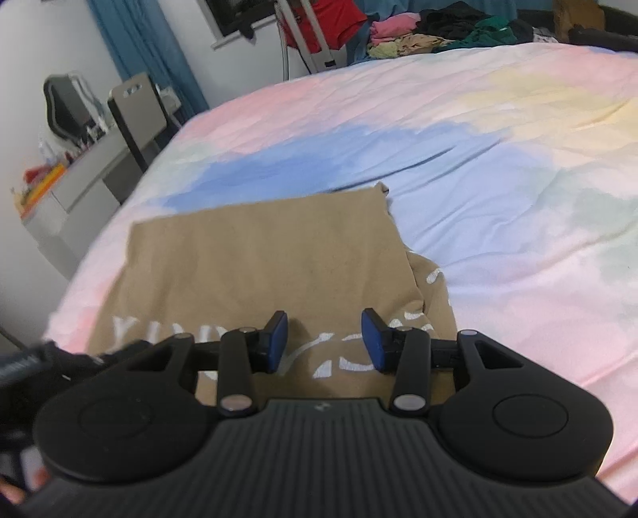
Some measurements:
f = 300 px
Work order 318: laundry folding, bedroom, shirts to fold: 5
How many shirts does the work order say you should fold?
The work order says to fold 5 shirts.
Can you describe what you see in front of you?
A brown cloth with white markings lies on a bed with a multicoloured sheet in front of my black gripper, with a pile of clothes at the far side and a white desk or dresser off to the left.
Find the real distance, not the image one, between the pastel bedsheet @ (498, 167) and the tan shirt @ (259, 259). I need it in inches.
It comes to 9.2in.
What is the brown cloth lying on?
The bed
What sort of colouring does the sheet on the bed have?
Soft, blended pastel patches
